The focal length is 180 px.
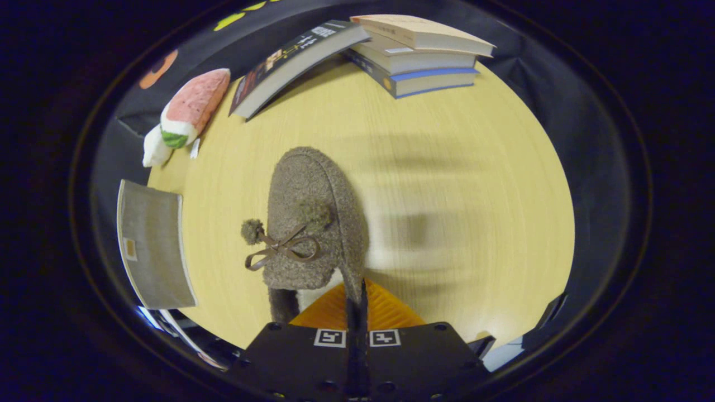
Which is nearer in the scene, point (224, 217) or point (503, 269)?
point (503, 269)

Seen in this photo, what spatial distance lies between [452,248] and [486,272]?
2.28 inches

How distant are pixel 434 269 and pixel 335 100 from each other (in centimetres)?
27.5

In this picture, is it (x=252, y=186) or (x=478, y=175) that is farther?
(x=252, y=186)

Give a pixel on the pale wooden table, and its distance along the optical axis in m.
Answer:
(458, 167), 0.177 m

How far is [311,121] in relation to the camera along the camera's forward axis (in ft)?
0.704

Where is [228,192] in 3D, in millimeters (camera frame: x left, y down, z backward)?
(197, -20, -209)

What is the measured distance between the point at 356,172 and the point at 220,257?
0.235 m

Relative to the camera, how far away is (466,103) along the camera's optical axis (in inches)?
7.52

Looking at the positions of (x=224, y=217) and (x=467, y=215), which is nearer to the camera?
(x=467, y=215)

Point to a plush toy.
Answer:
(187, 114)

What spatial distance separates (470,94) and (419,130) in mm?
148

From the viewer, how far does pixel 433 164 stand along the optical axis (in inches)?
7.11

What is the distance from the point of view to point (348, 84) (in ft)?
0.726

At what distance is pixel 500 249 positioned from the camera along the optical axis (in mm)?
151

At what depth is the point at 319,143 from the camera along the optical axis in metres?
0.204

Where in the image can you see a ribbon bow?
(282, 250)

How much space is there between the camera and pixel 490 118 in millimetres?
183

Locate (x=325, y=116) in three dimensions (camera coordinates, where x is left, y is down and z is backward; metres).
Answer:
(0.050, -0.135, -0.213)

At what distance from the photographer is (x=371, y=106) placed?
206 mm
